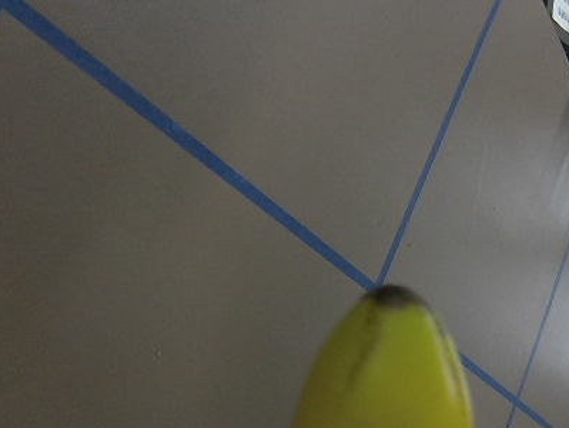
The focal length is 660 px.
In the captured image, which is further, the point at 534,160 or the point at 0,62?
the point at 534,160

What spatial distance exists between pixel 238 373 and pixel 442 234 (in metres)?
0.283

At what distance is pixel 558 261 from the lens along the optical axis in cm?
90.8

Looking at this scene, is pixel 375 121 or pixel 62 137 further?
pixel 375 121

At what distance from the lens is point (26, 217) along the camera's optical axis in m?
0.351

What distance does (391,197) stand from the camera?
59.3 cm

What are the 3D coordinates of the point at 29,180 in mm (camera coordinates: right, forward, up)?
(-133, 349, 18)

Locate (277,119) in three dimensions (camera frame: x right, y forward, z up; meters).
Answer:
(-0.005, 0.474, 0.068)

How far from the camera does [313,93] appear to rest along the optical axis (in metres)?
0.497

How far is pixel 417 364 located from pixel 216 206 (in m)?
0.334

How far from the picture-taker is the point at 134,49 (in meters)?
0.382

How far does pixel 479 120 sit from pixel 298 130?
0.278 meters

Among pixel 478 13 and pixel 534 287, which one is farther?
pixel 534 287

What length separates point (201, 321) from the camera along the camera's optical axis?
452 millimetres

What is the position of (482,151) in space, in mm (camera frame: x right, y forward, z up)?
(212, 703, 66)

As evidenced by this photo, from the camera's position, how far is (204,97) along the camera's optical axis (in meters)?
0.423

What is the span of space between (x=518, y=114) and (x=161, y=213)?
49.2cm

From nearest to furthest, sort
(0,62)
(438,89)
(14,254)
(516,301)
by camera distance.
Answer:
(0,62) → (14,254) → (438,89) → (516,301)

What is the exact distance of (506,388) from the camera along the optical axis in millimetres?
845

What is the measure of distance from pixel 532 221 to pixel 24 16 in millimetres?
668

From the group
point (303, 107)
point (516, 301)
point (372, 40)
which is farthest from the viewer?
point (516, 301)

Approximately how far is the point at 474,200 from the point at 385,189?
0.166 meters

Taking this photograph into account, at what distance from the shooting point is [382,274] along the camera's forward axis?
0.602 m
